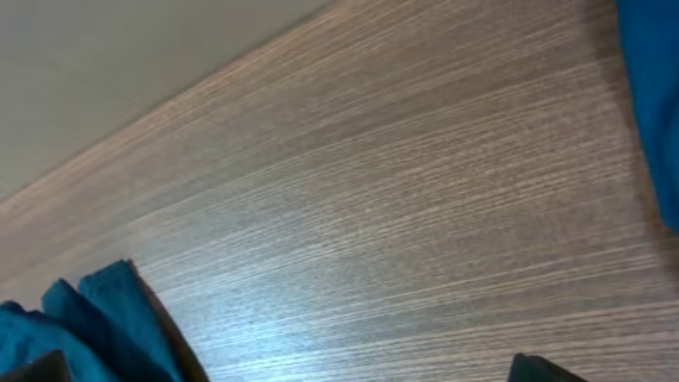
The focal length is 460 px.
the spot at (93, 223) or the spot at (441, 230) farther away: the spot at (93, 223)
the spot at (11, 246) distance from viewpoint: 46.5 cm
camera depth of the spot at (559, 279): 23.5 cm
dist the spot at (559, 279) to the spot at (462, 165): 7.8 cm
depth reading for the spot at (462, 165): 26.9 cm
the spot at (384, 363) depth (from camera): 26.3 cm
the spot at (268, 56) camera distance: 35.2 cm
